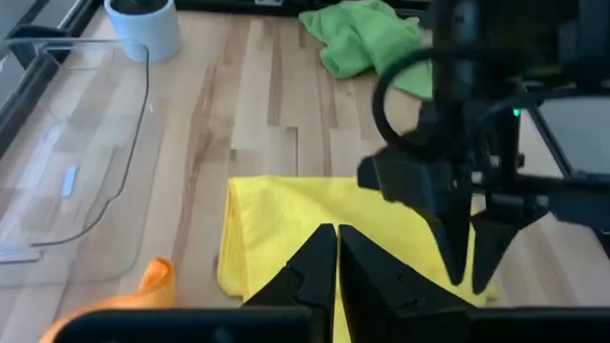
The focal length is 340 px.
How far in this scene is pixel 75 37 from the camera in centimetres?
53.5

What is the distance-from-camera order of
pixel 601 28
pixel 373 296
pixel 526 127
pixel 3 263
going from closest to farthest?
pixel 373 296, pixel 601 28, pixel 3 263, pixel 526 127

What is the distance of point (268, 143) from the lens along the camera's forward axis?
44.9 centimetres

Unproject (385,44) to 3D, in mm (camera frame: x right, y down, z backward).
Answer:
(123, -193, -515)

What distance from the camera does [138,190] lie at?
392mm

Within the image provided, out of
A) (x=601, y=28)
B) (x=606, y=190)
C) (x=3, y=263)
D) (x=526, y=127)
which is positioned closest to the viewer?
(x=601, y=28)

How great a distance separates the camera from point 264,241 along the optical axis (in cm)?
33.4

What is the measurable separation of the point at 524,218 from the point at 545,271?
0.223m

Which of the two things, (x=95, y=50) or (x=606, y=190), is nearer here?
(x=606, y=190)

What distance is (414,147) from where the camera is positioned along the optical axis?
20.5cm

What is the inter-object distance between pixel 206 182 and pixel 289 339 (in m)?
0.388

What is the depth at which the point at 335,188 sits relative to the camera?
0.399 meters

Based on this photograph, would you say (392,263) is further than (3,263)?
No

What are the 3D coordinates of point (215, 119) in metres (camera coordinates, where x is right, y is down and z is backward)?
(-0.123, -0.072, -0.467)

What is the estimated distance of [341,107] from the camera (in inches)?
19.60

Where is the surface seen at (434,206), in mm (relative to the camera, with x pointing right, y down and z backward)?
(74, 20, -191)

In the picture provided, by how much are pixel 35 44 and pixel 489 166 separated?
1.998 ft

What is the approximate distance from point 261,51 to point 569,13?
1.558ft

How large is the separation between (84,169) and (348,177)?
319 mm

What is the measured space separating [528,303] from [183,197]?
0.392m

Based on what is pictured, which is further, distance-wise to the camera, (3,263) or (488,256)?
(3,263)

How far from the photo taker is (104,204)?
37.8 cm

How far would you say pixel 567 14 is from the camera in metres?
0.148
